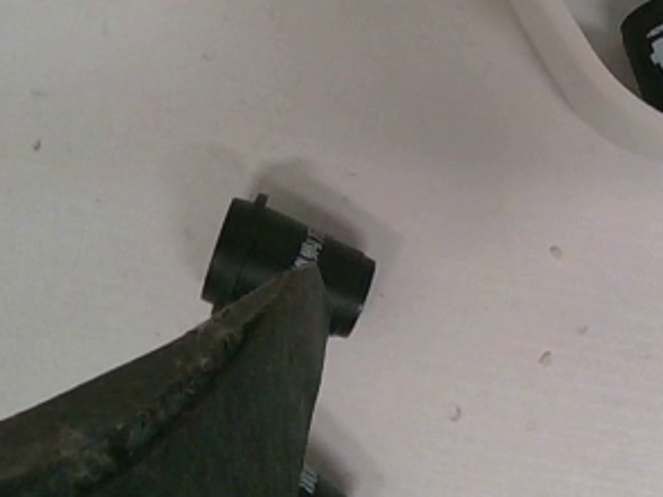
Query: Please determine whether the spot at (x=639, y=419) is closer to the camera than the spot at (x=309, y=336).
a) Yes
b) No
Result: b
Query: Say how far the spot at (x=387, y=194) is from the spot at (x=513, y=25).
a) 4.0 centimetres
b) 6.8 centimetres
c) 2.3 centimetres
d) 1.3 centimetres
Result: b
Query: How far do you reckon the spot at (x=639, y=419) is from the spot at (x=104, y=340)?
a) 16.0 centimetres
b) 7.8 centimetres
c) 3.8 centimetres
Result: a
Query: Is the spot at (x=104, y=340) nearer than 63 centimetres to the camera or not?
a) No
b) Yes
Result: b
Query: Please estimate how far the spot at (x=455, y=484) lies from the spot at (x=309, y=336).
a) 27.7 centimetres
b) 14.3 centimetres
Result: b
Query: What's the depth to the spot at (x=455, y=484)?
a) 100.3 centimetres
b) 13.4 centimetres
c) 51.3 centimetres
d) 26.3 centimetres
Result: d
Query: How much distance separates the camera from the spot at (x=387, y=194)?
a) 49.1 centimetres
b) 27.3 centimetres
Result: b
